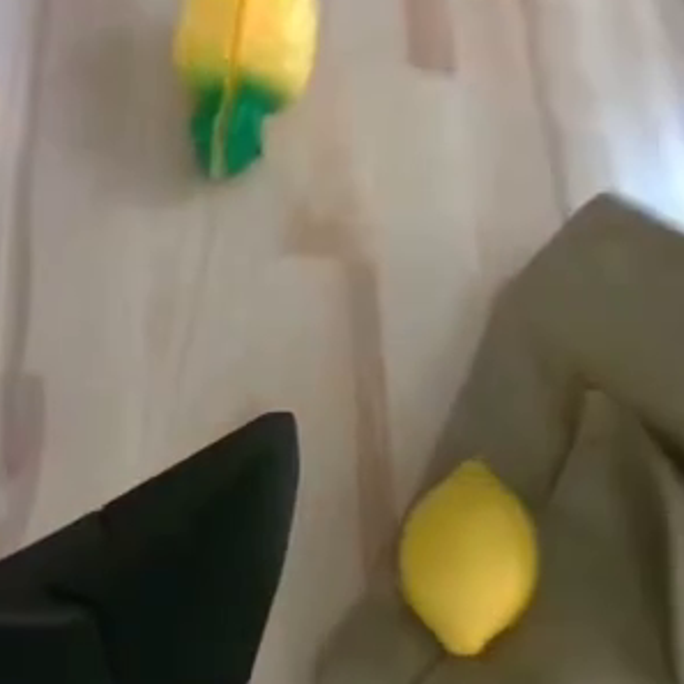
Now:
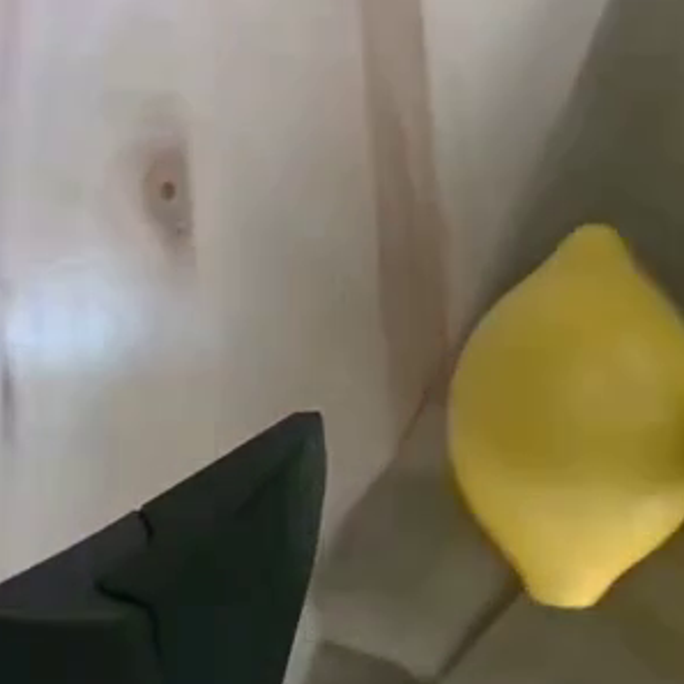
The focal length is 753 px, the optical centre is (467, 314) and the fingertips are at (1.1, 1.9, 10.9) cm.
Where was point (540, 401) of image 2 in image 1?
[452, 540]
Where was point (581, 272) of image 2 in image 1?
[470, 478]
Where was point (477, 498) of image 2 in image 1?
[415, 600]
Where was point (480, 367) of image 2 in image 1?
[419, 528]
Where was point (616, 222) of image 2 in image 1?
[485, 460]
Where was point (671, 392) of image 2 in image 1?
[515, 534]
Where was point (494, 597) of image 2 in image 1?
[427, 663]
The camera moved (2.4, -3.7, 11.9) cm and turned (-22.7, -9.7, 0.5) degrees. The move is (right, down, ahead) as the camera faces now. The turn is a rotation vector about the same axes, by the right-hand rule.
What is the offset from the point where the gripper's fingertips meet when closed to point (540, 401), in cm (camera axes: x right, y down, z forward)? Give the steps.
Match in image 1: (452, 540)
Lens distortion: small
Without the rotation = (452, 540) rotated by (22.7, 9.7, -0.5) degrees = (581, 235)
Disparity in y = 235 - 401 = -166 px
Pixels from centre = 235 - 314 = -79 px
Depth = (focal length · move down - pixels from centre · move ahead) / disparity = (753 · (-3.7) - (-79) · 11.9) / (-166) = (-2786.1 - (-940.1)) / (-166) = -1846 / (-166) = 11.1 cm
Right of the camera = (x - centre x) · depth / focal length = (540 - 467) · 11.1 / 753 = 1.1 cm
Down from the camera = (y - centre y) · depth / focal length = (401 - 314) · 11.1 / 753 = 1.3 cm
Offset = (right, down, depth) - fingertips = (1.1, 1.3, 11.1) - (1.1, 1.9, 10.9) = (0.0, -0.6, 0.2) cm
Between the fingers? yes
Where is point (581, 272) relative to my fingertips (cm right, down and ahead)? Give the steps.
Match in image 1: (470, 478)
Lens distortion: small
Without the rotation = (470, 478) rotated by (22.7, 9.7, -0.5) degrees = (600, 174)
Disparity in y = 174 - 272 = -98 px
Pixels from centre = 174 - 314 = -140 px
Depth = (focal length · move down - pixels from centre · move ahead) / disparity = (753 · (-3.7) - (-140) · 11.9) / (-98) = (-2786.1 - (-1666)) / (-98) = -1120.1 / (-98) = 11.4 cm
Right of the camera = (x - centre x) · depth / focal length = (581 - 467) · 11.4 / 753 = 1.7 cm
Down from the camera = (y - centre y) · depth / focal length = (272 - 314) · 11.4 / 753 = -0.6 cm
Offset = (right, down, depth) - fingertips = (1.7, -0.6, 11.4) - (1.1, 1.9, 10.9) = (0.6, -2.5, 0.5) cm
Between the fingers? no
